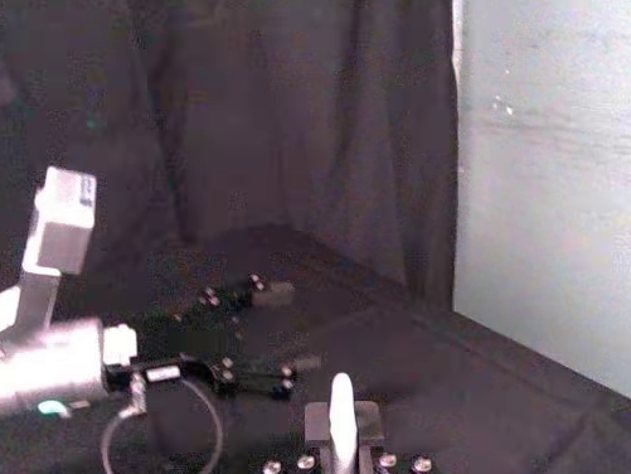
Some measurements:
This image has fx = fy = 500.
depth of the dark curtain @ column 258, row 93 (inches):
31.4
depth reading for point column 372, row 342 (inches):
21.8
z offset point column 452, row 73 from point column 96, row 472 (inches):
16.1
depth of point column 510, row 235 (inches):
33.7
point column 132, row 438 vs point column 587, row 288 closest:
point column 132, row 438
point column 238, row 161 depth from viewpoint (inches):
32.8
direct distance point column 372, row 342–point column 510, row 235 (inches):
16.7
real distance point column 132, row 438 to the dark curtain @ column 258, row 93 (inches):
21.6
